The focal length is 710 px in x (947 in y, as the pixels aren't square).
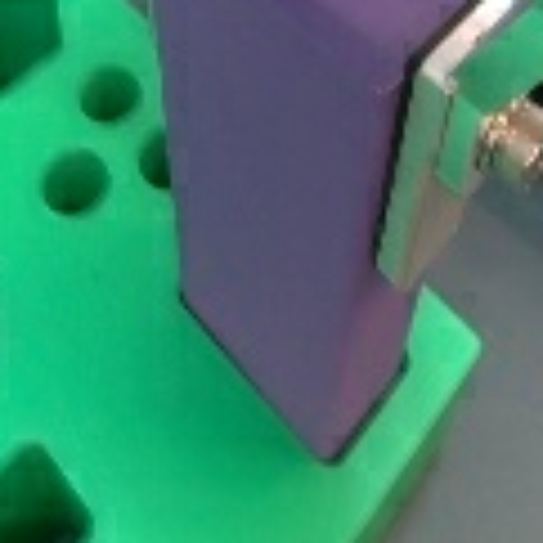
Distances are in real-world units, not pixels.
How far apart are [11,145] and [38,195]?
0.065 ft

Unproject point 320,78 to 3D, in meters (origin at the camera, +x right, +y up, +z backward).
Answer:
(0.008, 0.023, -0.114)

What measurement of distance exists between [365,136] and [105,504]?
4.25 inches

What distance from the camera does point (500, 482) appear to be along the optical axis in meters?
0.244

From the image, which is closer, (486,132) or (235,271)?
(486,132)

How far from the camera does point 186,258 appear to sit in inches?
7.44

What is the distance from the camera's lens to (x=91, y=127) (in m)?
0.237

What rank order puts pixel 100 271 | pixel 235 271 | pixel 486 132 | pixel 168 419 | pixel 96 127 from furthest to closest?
pixel 96 127, pixel 100 271, pixel 168 419, pixel 235 271, pixel 486 132

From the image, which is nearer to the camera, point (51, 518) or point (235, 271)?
point (235, 271)

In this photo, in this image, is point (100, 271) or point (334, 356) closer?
point (334, 356)

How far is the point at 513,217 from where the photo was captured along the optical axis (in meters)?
0.298

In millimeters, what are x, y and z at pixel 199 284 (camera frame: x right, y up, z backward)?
(-20, -3, -191)

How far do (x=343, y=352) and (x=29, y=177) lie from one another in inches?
4.89

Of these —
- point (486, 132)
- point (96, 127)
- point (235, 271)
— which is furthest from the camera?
point (96, 127)

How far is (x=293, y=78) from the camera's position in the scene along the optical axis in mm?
120

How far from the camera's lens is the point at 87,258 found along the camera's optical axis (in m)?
0.213

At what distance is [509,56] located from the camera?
0.102 metres

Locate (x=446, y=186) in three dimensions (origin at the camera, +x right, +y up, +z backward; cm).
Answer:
(3.0, 1.1, -12.0)

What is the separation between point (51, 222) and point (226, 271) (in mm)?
73

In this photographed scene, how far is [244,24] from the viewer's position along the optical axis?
0.124 m

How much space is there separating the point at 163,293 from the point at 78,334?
2.6 cm

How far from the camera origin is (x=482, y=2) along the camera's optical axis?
112mm

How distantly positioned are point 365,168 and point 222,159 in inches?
1.68
